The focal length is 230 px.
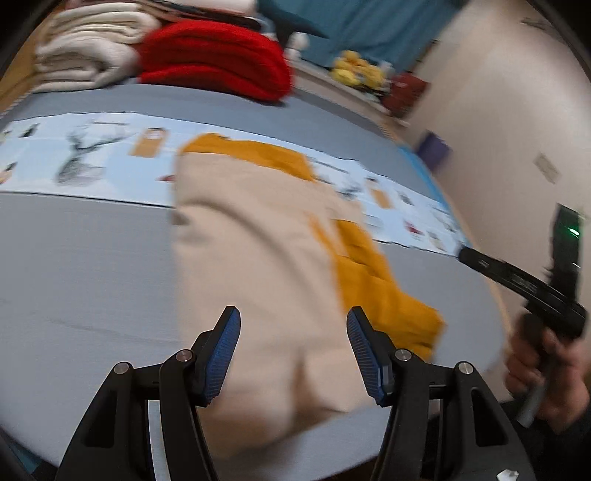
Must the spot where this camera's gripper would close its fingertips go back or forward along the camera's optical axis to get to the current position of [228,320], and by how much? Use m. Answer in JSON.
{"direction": "back", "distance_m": 0.033}

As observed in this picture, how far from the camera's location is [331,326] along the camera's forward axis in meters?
0.212

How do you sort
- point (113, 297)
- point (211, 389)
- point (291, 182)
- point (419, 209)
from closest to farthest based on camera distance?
point (211, 389), point (113, 297), point (291, 182), point (419, 209)

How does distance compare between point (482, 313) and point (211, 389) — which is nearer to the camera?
point (211, 389)

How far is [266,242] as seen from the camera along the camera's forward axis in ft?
0.756

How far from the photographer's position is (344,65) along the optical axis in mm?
1034

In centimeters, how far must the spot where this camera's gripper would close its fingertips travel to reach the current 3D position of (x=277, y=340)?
7.6

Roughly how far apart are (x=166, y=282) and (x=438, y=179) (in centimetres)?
160.2

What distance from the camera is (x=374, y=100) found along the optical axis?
1.149 m

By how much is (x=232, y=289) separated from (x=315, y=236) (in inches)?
4.41

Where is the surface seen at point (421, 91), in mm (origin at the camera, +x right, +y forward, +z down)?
(827, 1025, -1029)

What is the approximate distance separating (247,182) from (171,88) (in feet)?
2.053

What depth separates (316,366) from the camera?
18.5 centimetres

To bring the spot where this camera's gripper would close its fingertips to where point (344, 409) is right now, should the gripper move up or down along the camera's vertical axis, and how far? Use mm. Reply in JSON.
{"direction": "down", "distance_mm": 114}

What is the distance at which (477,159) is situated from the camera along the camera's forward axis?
96.2 cm

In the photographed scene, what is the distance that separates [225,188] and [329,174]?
1.284 ft

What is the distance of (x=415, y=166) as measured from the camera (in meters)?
1.025

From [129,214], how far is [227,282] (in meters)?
0.207

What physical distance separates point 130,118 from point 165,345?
0.525 m

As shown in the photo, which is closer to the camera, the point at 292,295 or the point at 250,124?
the point at 292,295

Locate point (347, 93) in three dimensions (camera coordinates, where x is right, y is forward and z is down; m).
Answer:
(0.321, 1.101, -0.942)

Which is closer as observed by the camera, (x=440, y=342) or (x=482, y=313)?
(x=440, y=342)

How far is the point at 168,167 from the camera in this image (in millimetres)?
347

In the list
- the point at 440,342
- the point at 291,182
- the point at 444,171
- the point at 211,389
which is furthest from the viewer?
the point at 444,171

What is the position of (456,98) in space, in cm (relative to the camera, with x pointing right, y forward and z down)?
(114.2, 100.9, -107.0)

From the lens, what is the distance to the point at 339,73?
1003mm

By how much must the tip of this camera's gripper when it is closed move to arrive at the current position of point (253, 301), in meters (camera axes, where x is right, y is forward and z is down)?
(-0.037, 0.074, 0.012)
